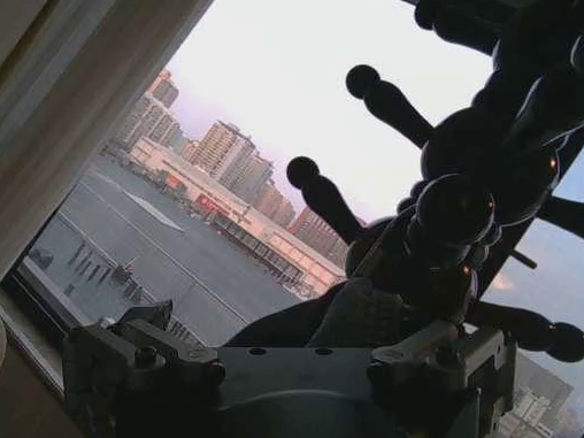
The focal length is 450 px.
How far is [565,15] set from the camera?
0.266 metres

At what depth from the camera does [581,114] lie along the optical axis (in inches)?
7.99

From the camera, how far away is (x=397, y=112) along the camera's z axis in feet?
1.051

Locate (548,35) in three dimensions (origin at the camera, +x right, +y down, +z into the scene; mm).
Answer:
(151, -109, 271)

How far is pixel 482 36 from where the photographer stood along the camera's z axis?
321 millimetres

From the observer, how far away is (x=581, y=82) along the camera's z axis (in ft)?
0.638

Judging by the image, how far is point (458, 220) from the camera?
183 millimetres

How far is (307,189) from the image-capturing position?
0.328 metres

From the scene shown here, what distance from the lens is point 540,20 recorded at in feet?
0.899

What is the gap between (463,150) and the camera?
0.935 feet

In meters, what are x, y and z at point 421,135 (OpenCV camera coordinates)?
(0.089, -0.058, 0.317)

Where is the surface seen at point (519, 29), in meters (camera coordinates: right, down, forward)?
(0.139, -0.116, 0.281)
